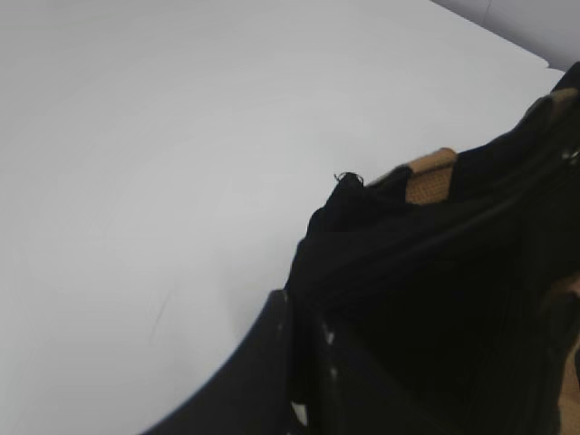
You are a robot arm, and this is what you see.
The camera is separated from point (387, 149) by 45.6 centimeters.
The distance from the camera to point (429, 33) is 67.5 centimeters.
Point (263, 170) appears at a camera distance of 42.6 centimeters.
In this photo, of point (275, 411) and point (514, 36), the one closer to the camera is point (275, 411).
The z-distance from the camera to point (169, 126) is 47.1 centimeters.
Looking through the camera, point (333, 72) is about 57.2 centimeters away.
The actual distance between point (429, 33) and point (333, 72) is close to 20.5 centimeters.
